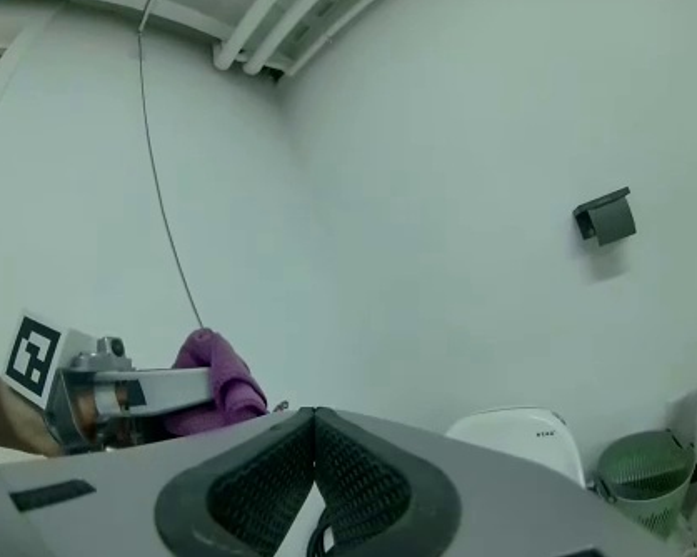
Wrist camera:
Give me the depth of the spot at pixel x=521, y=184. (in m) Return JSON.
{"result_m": 0.785}

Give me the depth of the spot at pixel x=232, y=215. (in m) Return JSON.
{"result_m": 0.932}

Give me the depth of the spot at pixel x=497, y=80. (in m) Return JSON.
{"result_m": 0.774}

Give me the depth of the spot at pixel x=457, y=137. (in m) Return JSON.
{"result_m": 0.898}

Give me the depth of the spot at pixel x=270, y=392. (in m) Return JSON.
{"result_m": 0.837}

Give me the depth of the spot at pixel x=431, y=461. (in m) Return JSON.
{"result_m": 0.064}

